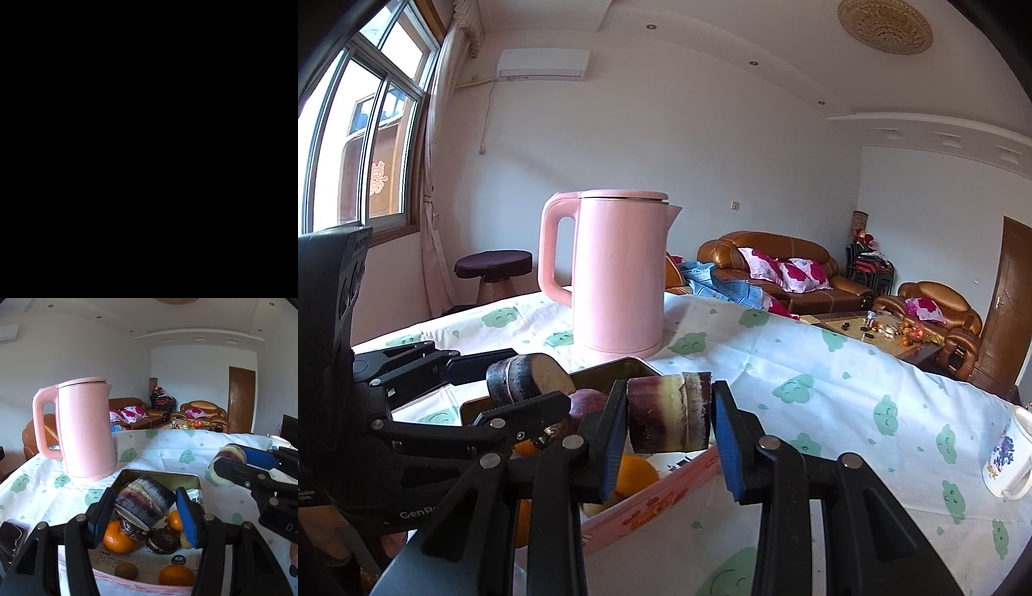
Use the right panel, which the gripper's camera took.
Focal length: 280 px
**Question:** Estimate depth: point (718, 283).
A) 149cm
B) 94cm
**Answer:** A

**Question:** Which one is more distant from the lens: point (662, 226) or point (771, 294)?
A) point (662, 226)
B) point (771, 294)
**Answer:** B

**Question:** How do point (763, 297) and point (580, 167) compare, which is closer to the camera?
A) point (763, 297)
B) point (580, 167)
**Answer:** A

**Question:** How distant is point (578, 122) from point (763, 297)?
A) 207cm
B) 330cm
**Answer:** A

**Question:** what's the real distance point (771, 294) to point (580, 167)
A) 359cm
B) 189cm
**Answer:** B

**Question:** Q: distance between point (718, 283) and point (544, 181)?
A) 169cm
B) 117cm
**Answer:** A

**Question:** Check: point (578, 122) nearer than 93cm to camera?
A) No
B) Yes
**Answer:** A

**Question:** Does point (544, 181) fall at a range of less than 150cm from the camera?
A) Yes
B) No
**Answer:** B

